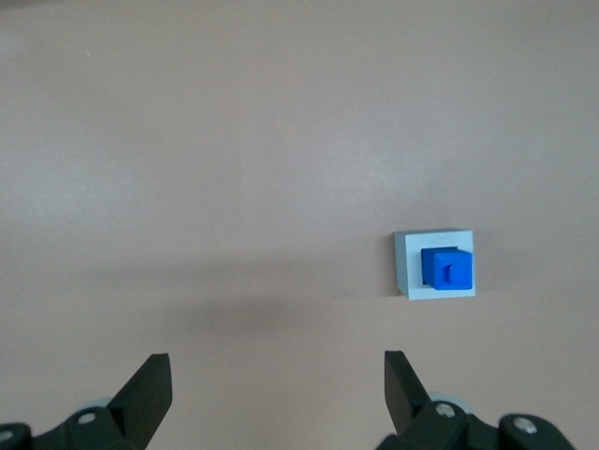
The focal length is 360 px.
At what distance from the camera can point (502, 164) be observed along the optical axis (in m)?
0.56

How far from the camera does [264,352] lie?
1.941 feet

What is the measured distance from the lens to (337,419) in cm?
59.0

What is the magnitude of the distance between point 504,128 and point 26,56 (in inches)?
30.81

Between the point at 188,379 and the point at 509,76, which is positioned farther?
the point at 188,379

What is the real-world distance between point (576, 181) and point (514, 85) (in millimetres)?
176

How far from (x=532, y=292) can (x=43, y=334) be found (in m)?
0.81

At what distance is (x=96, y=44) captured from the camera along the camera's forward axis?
585 mm

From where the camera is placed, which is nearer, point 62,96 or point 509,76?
point 509,76

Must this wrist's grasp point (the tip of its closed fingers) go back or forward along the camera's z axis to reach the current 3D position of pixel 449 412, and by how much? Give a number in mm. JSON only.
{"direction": "back", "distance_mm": 62}

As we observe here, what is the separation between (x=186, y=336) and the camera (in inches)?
23.52

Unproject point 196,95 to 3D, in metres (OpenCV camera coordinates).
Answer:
(-0.174, -0.210, 0.580)

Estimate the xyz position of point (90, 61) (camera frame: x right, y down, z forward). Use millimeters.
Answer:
(-351, -270, 587)

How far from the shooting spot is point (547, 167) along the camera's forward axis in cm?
55.5

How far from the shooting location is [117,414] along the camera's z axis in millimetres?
106

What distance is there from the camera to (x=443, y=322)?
0.57 meters

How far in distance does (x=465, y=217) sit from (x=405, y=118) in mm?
181

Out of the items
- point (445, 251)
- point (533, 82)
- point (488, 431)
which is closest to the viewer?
point (488, 431)

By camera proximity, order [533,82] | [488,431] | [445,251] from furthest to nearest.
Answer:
[533,82] → [445,251] → [488,431]

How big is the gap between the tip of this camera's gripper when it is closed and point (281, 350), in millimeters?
461

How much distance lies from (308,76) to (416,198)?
0.842ft

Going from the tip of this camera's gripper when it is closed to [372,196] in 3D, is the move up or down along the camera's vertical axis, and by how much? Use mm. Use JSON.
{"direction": "up", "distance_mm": 100}

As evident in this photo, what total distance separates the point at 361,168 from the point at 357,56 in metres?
0.17

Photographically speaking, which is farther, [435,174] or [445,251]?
[435,174]

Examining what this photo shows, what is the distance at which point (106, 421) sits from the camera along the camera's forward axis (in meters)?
0.10

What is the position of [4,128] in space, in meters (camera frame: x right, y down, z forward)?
(-0.502, -0.162, 0.599)

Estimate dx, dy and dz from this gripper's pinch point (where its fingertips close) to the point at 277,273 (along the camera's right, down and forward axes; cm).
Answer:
(-3.3, 2.4, 43.0)
